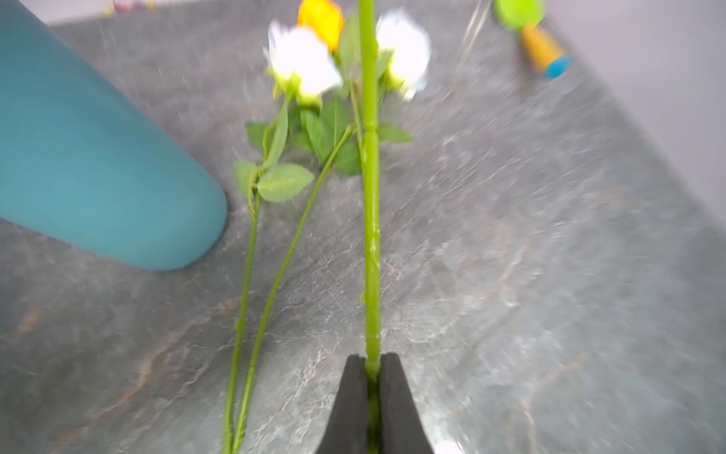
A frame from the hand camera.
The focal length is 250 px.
Report the depth value at the point at (258,169). (Unit: centimetres) Just the number.
25.4
Check whether the point at (524,271) lies at a greater depth than the point at (369,421).
Yes
How far from the camera would you say the point at (99,156) is (centimetres)? Just the number.
13.7
I'd like the distance from the camera to the point at (163,194). (Unit: centimetres) Just the number.
17.7
How far is the point at (594,413) from where the picture was taken (centimetres)? Just the number.
22.0
